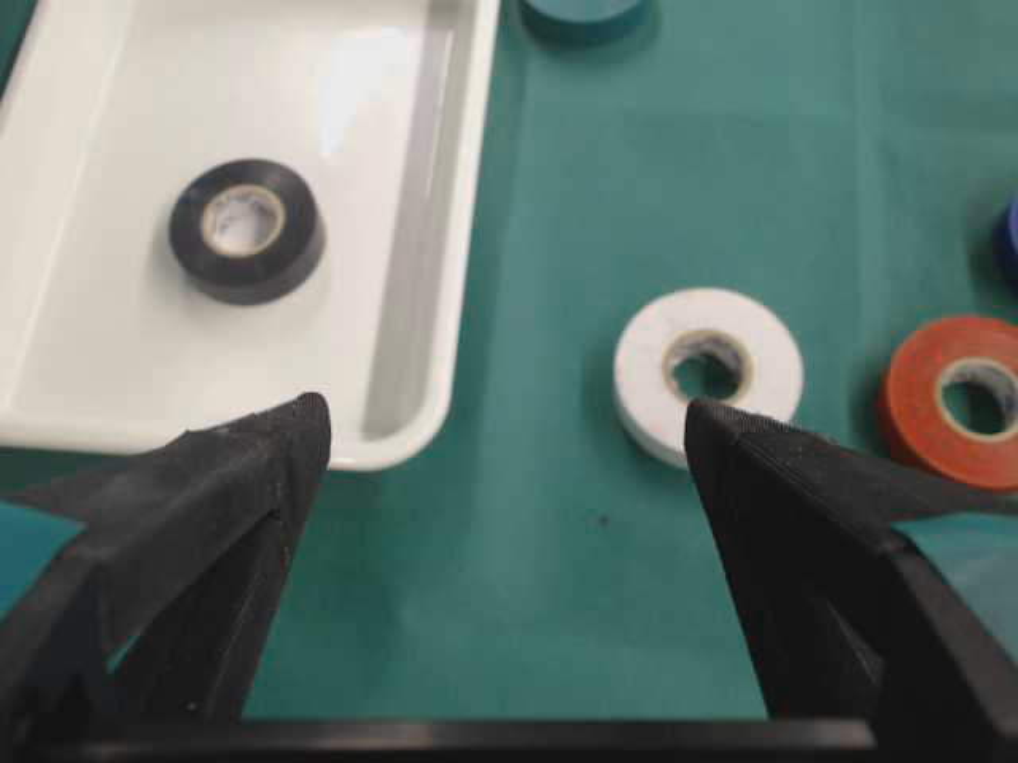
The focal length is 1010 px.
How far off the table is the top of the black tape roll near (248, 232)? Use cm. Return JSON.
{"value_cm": 2.4}
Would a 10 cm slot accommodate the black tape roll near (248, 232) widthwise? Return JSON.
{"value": true}
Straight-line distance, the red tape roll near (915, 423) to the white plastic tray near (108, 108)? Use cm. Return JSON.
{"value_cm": 41.2}
